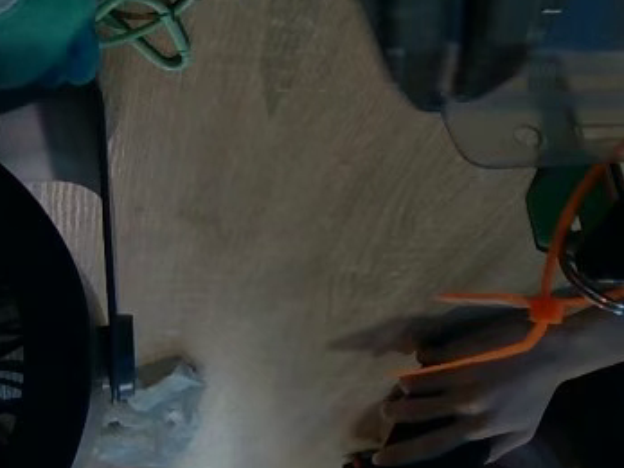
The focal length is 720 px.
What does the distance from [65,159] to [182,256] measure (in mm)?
133

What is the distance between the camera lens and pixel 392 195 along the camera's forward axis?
38.1cm

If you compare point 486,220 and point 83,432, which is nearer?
point 83,432

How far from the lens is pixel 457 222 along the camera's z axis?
420 mm

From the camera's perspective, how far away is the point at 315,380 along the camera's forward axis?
2.119ft

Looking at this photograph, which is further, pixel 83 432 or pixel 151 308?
pixel 151 308

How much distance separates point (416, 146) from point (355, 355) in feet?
0.978

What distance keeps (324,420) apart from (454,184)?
0.460 meters

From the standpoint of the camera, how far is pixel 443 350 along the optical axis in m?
0.574

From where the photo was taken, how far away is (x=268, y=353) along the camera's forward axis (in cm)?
56.4

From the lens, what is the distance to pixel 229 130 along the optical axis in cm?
31.0

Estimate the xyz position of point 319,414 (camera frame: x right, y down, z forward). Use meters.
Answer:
(0.009, 0.183, 0.752)

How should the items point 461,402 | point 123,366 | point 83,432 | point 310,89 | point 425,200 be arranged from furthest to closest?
1. point 461,402
2. point 425,200
3. point 310,89
4. point 123,366
5. point 83,432

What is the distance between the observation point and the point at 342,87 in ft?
0.966

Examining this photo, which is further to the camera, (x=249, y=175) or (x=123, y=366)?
(x=249, y=175)

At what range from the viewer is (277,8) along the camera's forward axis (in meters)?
0.250

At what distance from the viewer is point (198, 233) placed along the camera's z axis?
38.4 centimetres

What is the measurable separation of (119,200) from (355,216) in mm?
124

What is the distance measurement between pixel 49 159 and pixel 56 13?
92mm

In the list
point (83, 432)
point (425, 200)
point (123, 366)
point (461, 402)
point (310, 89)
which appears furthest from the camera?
point (461, 402)

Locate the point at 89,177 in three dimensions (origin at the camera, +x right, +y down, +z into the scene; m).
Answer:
(-0.086, -0.023, 0.290)

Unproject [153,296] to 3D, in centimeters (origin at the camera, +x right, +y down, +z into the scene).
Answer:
(-9.2, 3.6, 44.0)

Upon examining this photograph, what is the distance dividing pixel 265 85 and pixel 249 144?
0.040 meters
